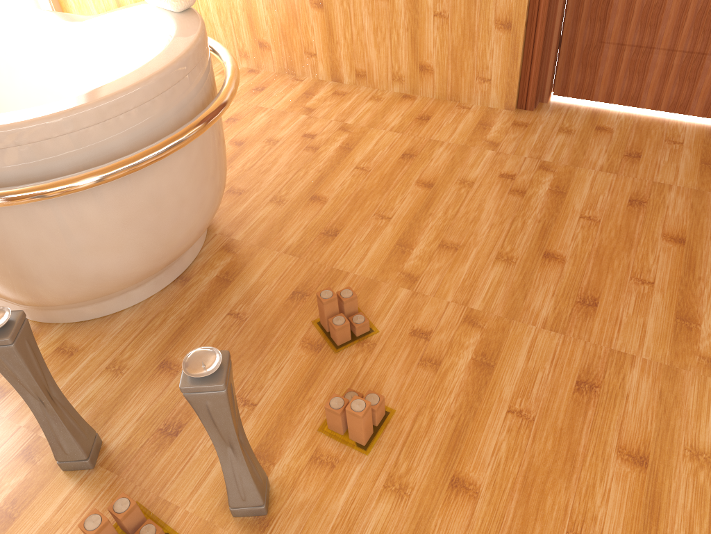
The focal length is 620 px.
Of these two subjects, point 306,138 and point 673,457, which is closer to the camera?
point 673,457

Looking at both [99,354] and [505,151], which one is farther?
[505,151]

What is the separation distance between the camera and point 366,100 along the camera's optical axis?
2751 millimetres

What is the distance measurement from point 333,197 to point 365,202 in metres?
0.12

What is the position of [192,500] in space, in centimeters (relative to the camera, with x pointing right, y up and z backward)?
(-36, -52, -137)

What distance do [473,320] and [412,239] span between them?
397 mm

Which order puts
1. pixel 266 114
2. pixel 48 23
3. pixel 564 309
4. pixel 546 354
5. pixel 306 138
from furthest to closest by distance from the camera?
pixel 266 114
pixel 306 138
pixel 48 23
pixel 564 309
pixel 546 354

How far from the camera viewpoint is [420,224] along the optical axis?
2.06m

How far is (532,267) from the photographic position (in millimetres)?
1869

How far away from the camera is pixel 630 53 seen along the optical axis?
240 centimetres

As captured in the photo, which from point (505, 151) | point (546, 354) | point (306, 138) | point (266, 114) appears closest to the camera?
point (546, 354)

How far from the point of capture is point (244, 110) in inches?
108

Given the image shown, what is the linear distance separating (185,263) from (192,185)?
37cm

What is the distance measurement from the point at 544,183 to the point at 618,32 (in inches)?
28.2

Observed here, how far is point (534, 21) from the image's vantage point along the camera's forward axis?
7.72 ft

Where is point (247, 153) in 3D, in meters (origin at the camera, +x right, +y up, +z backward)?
(-0.43, 0.46, -2.48)

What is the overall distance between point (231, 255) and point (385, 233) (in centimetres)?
51

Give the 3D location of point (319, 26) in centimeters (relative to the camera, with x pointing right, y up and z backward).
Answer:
(-16, 108, -276)

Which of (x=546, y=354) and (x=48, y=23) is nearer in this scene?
(x=546, y=354)

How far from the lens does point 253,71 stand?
3055mm

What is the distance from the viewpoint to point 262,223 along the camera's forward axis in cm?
212

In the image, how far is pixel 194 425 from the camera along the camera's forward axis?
152 centimetres

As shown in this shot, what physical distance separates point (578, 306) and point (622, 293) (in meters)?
0.14
